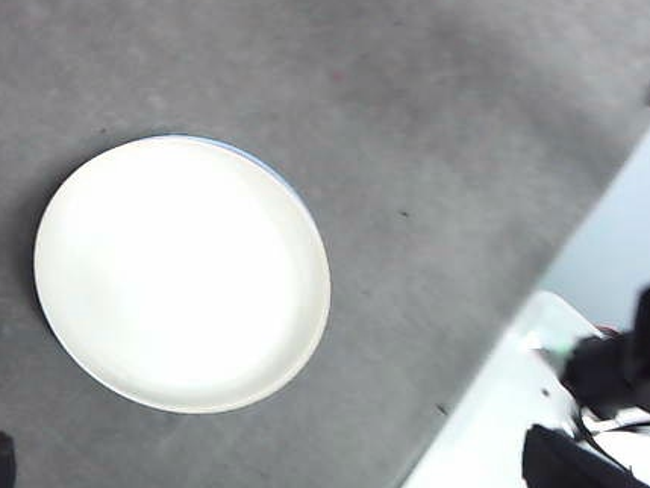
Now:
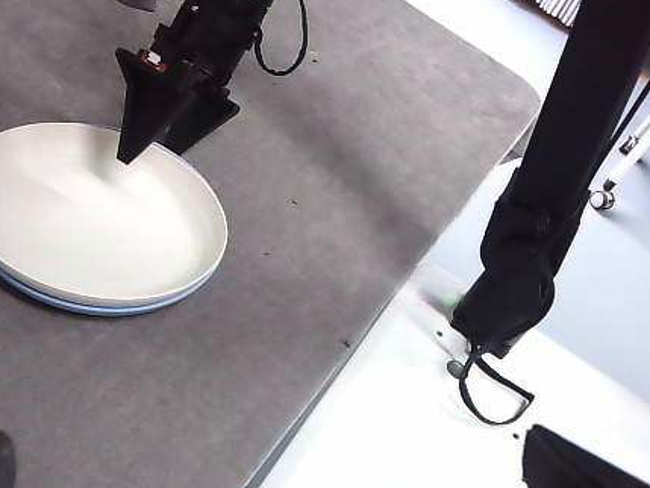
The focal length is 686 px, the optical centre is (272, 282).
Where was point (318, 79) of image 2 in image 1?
[453, 9]
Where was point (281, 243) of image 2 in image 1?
[384, 274]
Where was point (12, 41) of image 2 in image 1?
out of view
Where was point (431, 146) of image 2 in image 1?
[575, 111]
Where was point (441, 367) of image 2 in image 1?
hidden
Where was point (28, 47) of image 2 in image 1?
out of view
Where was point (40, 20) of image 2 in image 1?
out of view
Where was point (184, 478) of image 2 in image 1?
out of view
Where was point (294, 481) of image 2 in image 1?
out of view
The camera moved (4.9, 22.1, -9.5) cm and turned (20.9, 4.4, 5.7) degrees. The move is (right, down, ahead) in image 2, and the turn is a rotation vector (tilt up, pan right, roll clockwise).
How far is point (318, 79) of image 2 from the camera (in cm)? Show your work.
Same point in image 1: (453, 9)
Lens distortion: small
With the camera's turn undone = (453, 9) rotated by (-20.9, -4.4, -5.7) degrees = (373, 262)
Parallax in y = 262 − 79 = 183 px
Pixels from centre = 262 − 282 = -20 px
Depth = (focal length × move down − pixels from centre × move ahead) / parallax = (686 × 22.1 − (-20) × (-9.5)) / 183 = (15160.6 − 190) / 183 = 14970.6 / 183 = 81.8 cm
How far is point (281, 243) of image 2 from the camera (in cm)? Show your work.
Same point in image 1: (384, 274)
Lens distortion: small
With the camera's turn undone = (384, 274) rotated by (-20.9, -4.4, -5.7) degrees = (347, 524)
Parallax in y = 524 − 243 = 281 px
Pixels from centre = 524 − 282 = 242 px
Depth = (focal length × move down − pixels from centre × move ahead) / parallax = (686 × 22.1 − 242 × (-9.5)) / 281 = (15160.6 − (-2299)) / 281 = 17459.6 / 281 = 62.1 cm
